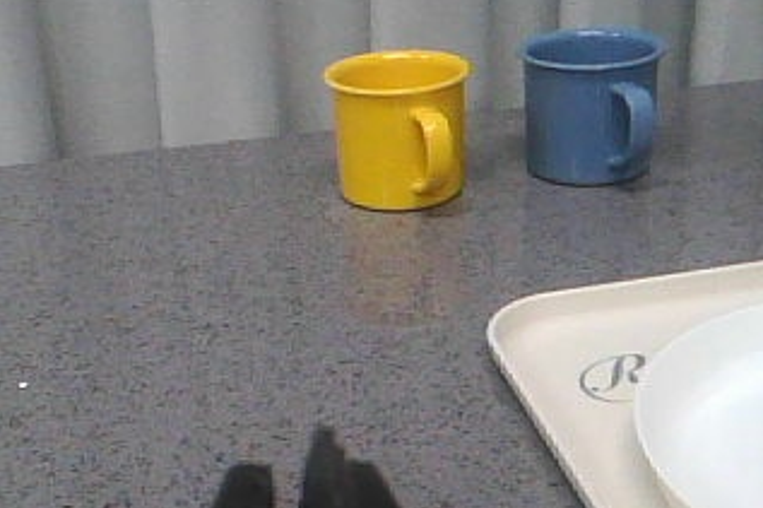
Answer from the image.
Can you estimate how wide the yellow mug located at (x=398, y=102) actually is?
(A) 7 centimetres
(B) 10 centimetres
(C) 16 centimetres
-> (A)
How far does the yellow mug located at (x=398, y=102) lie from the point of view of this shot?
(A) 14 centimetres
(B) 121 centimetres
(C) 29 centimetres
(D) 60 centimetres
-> (D)
